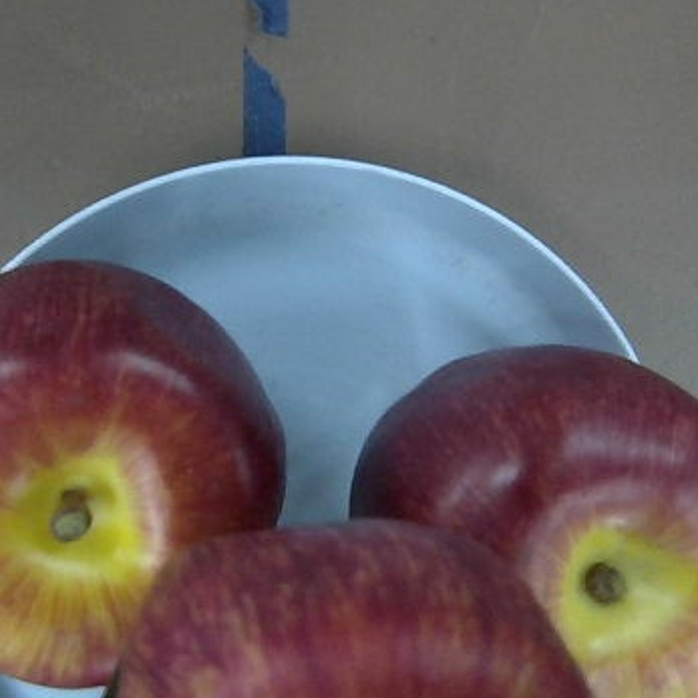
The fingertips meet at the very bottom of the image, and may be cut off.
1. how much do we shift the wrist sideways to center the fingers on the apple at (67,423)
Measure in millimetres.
left 43 millimetres
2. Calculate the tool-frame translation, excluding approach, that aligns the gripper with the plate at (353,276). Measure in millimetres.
right 8 millimetres; up 69 millimetres
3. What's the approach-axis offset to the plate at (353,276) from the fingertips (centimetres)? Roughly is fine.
6 centimetres
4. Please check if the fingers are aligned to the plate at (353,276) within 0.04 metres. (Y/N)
N
